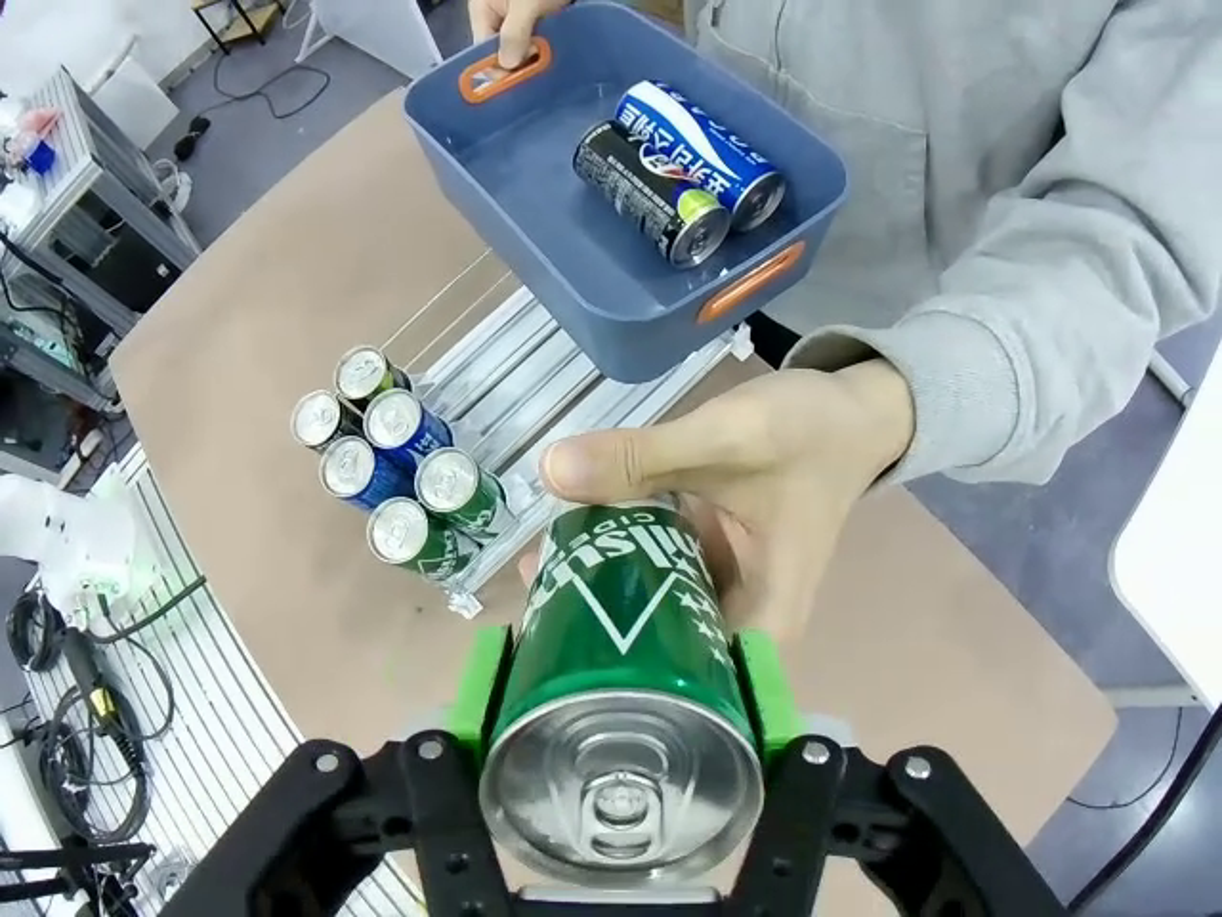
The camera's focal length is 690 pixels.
From the camera, which is not to the left of the other, the black can at 676,214 or the silver-topped can at 405,535?
=> The black can.
If the gripper were lined up over the silver-topped can at 405,535 but meant to reach the black can at 676,214, which way should it shift in the image, right or left?
=> Right.
